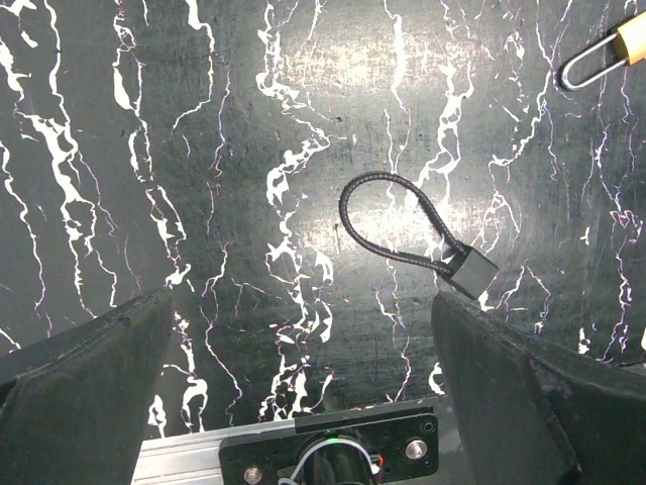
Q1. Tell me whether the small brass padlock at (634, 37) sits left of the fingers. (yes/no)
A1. no

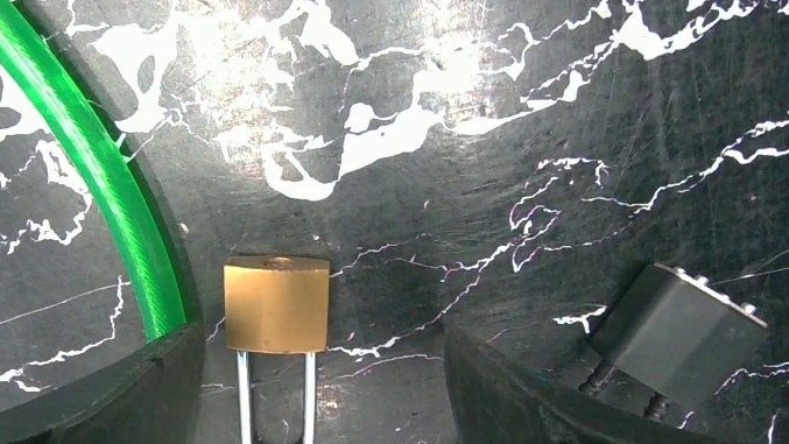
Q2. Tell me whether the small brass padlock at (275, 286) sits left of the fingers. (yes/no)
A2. yes

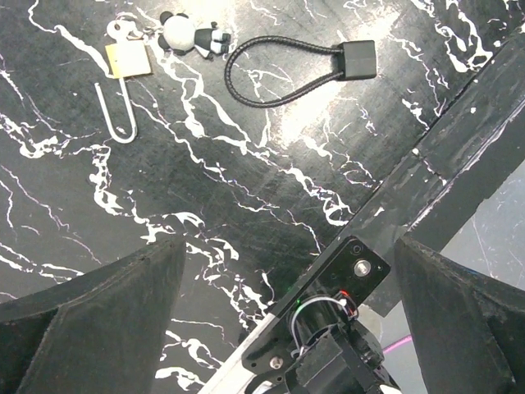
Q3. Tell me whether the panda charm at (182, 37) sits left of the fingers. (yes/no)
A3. yes

